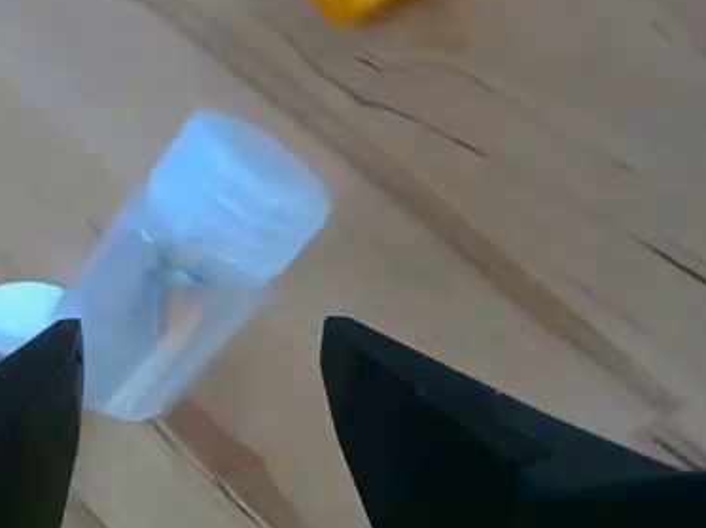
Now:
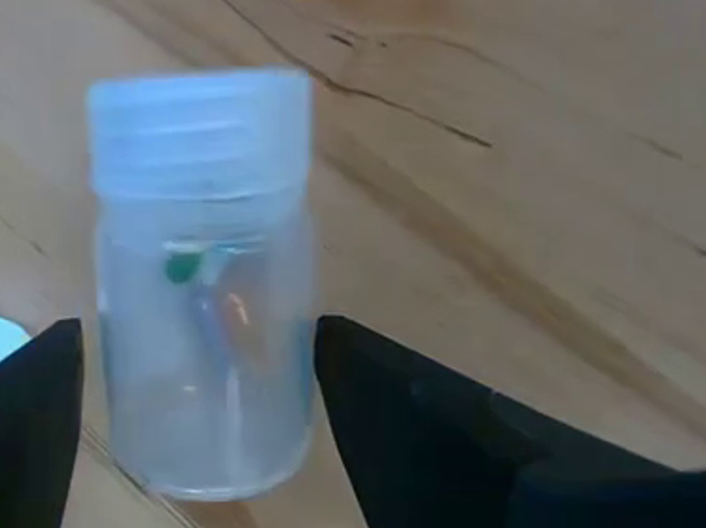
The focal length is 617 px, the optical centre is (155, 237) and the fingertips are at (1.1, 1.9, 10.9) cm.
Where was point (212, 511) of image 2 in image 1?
[229, 462]
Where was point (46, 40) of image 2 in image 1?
[119, 51]
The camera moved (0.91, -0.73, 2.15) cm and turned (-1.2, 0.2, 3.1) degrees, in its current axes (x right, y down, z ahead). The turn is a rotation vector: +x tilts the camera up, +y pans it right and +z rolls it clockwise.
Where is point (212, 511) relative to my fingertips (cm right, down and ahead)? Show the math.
In image 1: (229, 462)
Lens distortion: small
Corrected for the turn = (229, 462) rotated by (1.2, -0.2, -3.1) degrees = (238, 443)
Disparity in y = 443 − 511 = -68 px
Pixels from centre = 443 − 237 = 206 px
Depth = (focal length × move down − pixels from centre × move ahead) ÷ disparity = (617 × (-0.73) − 206 × 2.15) ÷ (-68) = (-450.41 − 442.9) ÷ (-68) = -893.31 ÷ (-68) = 13.1 cm
Right of the camera = (x − centre x) × depth ÷ focal length = (212 − 155) × 13.1 ÷ 617 = 1.2 cm
Down from the camera = (y − centre y) × depth ÷ focal length = (511 − 237) × 13.1 ÷ 617 = 5.8 cm
Offset = (right, down, depth) − fingertips = (1.2, 5.8, 13.1) − (1.1, 1.9, 10.9) = (0.1, 3.9, 2.2) cm
Would closing now pinch that exact spot? no
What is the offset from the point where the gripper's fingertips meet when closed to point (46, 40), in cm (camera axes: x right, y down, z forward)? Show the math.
In image 1: (119, 51)
Lens distortion: small
Corrected for the turn = (119, 51) rotated by (1.2, -0.2, -3.1) degrees = (106, 39)
Disparity in x = 106 − 46 = 60 px
Pixels from centre = 106 − 155 = -49 px
Depth = (focal length × move right − pixels from centre × move ahead) ÷ disparity = (617 × 0.91 − (-49) × 2.15) ÷ 60 = (561.47 − (-105.35)) ÷ 60 = 666.82 ÷ 60 = 11.1 cm
Right of the camera = (x − centre x) × depth ÷ focal length = (46 − 155) × 11.1 ÷ 617 = -2.0 cm
Down from the camera = (y − centre y) × depth ÷ focal length = (40 − 237) × 11.1 ÷ 617 = -3.5 cm
Offset = (right, down, depth) − fingertips = (-2.0, -3.5, 11.1) − (1.1, 1.9, 10.9) = (-3.1, -5.4, 0.2) cm
Would closing now pinch that exact spot? no
